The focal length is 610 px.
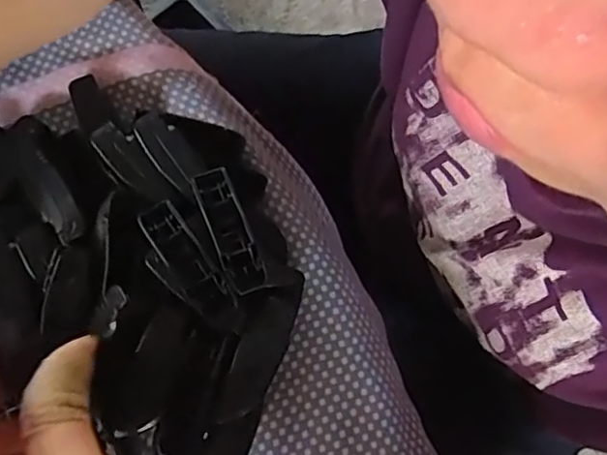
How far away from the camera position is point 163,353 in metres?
0.257

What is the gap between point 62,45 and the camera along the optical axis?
0.320 metres

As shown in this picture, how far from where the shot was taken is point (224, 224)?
0.260 metres

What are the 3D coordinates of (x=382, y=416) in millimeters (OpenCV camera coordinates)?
(37, 88, 288)

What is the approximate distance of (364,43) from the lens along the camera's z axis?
57.2cm

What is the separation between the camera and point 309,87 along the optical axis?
0.550m

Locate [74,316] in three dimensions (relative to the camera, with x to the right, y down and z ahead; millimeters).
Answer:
(-98, 38, 258)

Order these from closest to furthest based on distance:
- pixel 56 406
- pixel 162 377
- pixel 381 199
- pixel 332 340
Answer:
1. pixel 56 406
2. pixel 162 377
3. pixel 332 340
4. pixel 381 199

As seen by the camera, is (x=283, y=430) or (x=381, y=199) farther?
(x=381, y=199)

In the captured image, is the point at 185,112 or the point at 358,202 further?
the point at 358,202

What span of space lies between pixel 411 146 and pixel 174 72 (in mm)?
132

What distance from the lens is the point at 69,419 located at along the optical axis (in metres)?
0.189

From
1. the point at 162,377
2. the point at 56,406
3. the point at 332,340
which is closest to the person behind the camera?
the point at 56,406

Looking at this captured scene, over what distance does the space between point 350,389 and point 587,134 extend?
0.690ft

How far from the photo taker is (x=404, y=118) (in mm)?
332

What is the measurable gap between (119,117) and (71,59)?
4.2cm

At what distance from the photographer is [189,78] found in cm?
32.1

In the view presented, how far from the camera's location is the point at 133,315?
0.258m

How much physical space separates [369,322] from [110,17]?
211 millimetres

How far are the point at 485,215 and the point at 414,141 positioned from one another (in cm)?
5.3

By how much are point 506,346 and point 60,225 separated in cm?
22.2

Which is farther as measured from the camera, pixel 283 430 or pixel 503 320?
pixel 503 320

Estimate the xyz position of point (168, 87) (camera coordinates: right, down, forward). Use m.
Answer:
(-0.070, -0.072, 0.316)
